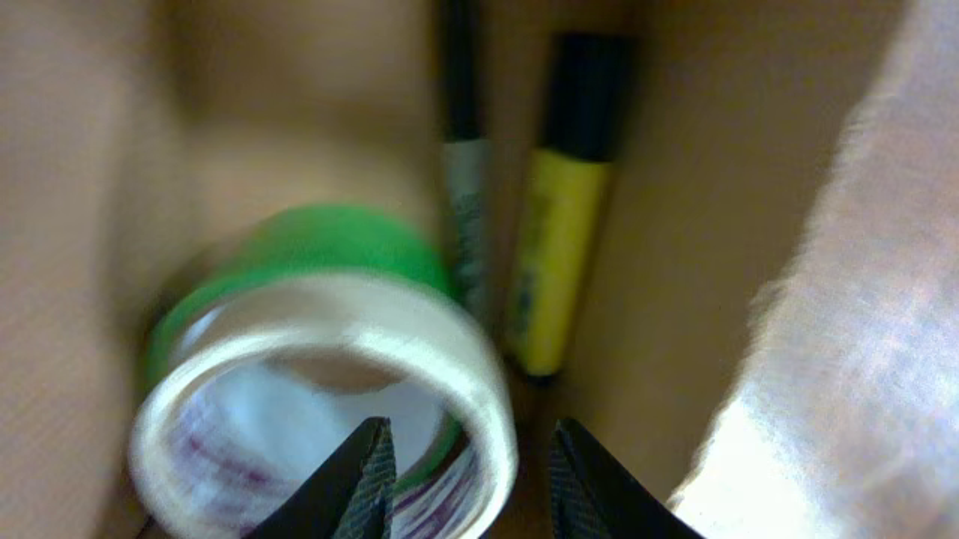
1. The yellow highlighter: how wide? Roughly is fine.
2 cm
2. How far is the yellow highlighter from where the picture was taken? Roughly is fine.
13 cm
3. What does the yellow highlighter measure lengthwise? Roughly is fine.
11 cm
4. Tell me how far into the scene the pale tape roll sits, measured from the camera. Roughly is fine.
10 cm
